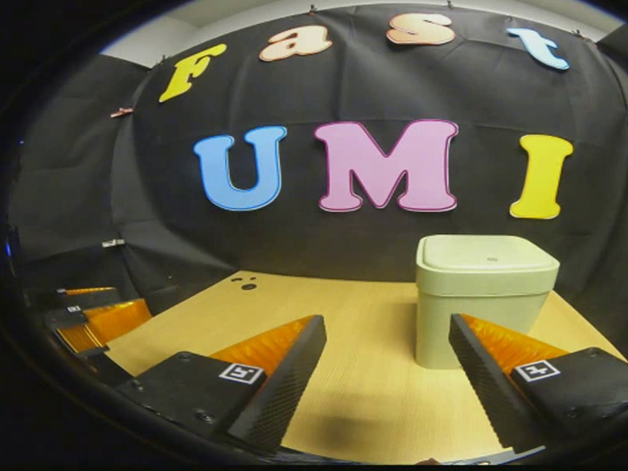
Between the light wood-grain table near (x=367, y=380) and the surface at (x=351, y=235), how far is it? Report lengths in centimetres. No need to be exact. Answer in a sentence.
From the surface at (x=351, y=235) to the light wood-grain table near (x=367, y=380) it is 45 centimetres.
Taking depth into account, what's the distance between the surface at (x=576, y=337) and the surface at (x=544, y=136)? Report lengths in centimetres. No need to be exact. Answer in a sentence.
In the real scene, the surface at (x=576, y=337) and the surface at (x=544, y=136) are separated by 61 centimetres, point to point.
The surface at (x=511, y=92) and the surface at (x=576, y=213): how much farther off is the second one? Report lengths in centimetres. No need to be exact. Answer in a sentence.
Seen from the camera, the surface at (x=576, y=213) lies further off than the surface at (x=511, y=92) by about 6 centimetres.
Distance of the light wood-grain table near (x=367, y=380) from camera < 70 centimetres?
yes
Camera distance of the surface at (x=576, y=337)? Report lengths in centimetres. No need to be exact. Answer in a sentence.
As far as I can tell, the surface at (x=576, y=337) is 31 centimetres from the camera.
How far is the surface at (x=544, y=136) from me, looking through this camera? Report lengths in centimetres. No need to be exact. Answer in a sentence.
The distance between the lens and the surface at (x=544, y=136) is 40 centimetres.
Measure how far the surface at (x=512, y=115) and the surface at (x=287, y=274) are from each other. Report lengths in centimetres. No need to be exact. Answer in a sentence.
The distance from the surface at (x=512, y=115) to the surface at (x=287, y=274) is 92 centimetres.
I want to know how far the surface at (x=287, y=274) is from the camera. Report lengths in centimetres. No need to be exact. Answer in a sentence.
The surface at (x=287, y=274) has a depth from the camera of 93 centimetres.
